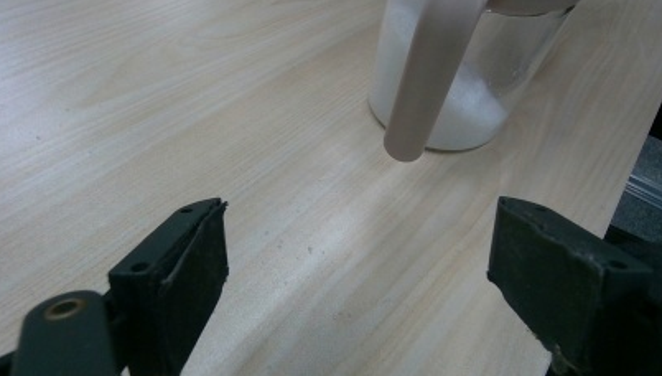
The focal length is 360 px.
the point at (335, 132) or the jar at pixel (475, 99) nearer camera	The jar at pixel (475, 99)
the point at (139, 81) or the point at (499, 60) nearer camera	The point at (499, 60)
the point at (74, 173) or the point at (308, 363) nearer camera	The point at (308, 363)
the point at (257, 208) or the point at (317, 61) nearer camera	The point at (257, 208)
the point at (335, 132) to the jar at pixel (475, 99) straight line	7.0 cm
